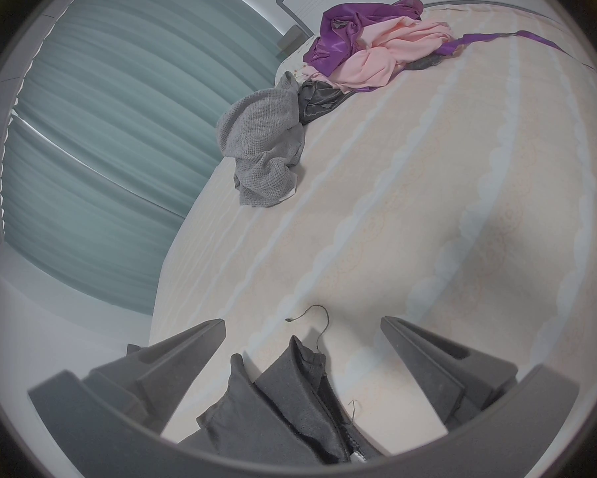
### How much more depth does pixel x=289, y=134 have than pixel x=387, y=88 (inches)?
Around 3.4 in

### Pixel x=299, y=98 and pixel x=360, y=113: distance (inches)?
Around 6.2 in

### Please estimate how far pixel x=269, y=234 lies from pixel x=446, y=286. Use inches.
Around 7.4 in

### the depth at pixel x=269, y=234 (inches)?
Around 8.5 in

